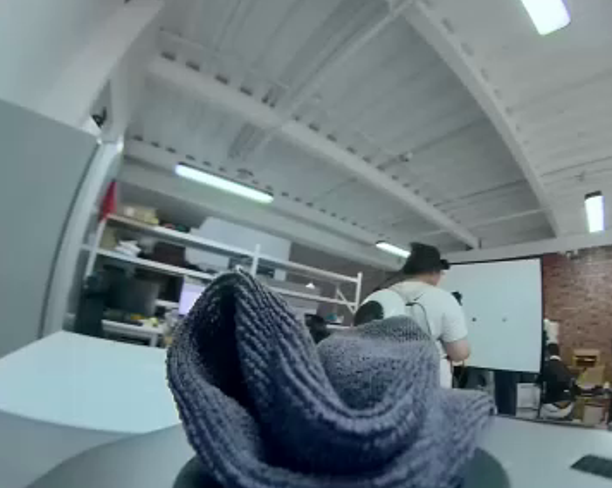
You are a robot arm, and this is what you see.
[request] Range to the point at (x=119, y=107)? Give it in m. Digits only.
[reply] 1.55
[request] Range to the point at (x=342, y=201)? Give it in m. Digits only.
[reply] 4.06
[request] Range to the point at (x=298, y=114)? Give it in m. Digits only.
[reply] 2.41
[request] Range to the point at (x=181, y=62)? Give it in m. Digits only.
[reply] 1.90
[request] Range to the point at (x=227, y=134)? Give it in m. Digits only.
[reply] 2.83
